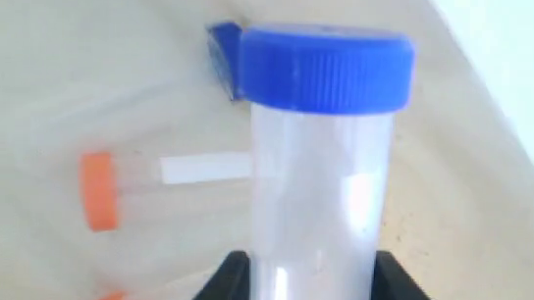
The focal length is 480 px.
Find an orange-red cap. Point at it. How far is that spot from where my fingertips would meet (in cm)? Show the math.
Where the fingertips would meet: at (309, 286), depth ~ 12.0 cm
Orange-red cap: at (98, 181), depth ~ 23.2 cm
Ahead = object depth - fingertip depth = 23.2 - 12.0 = 11.2 cm
Right of the fingertips ~ -10.1 cm
Down from the fingertips ~ -2.0 cm
Distance = sqrt(ahead**2 + right**2 + down**2) = sqrt(11.2**2 + (-10.1)**2 + (-2.0)**2) = 15.2 cm
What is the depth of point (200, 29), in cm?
23.6
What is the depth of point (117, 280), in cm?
24.0
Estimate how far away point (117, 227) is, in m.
0.237
